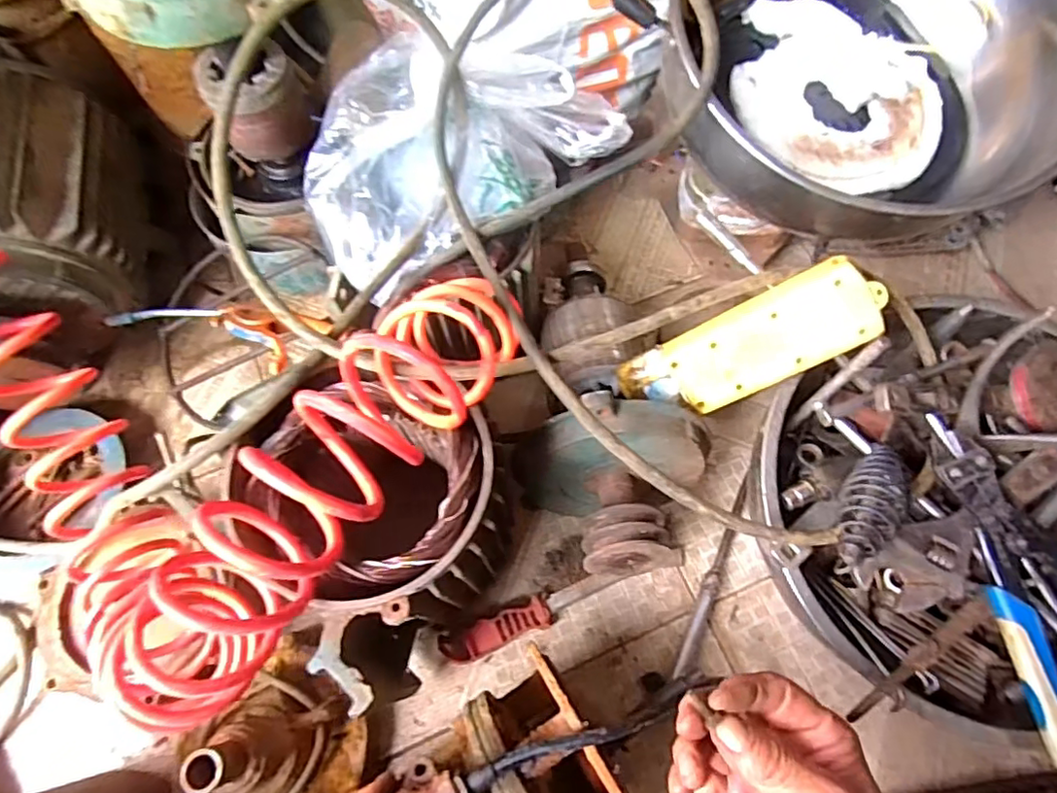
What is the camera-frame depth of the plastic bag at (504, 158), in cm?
48.9
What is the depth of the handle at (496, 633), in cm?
51.1
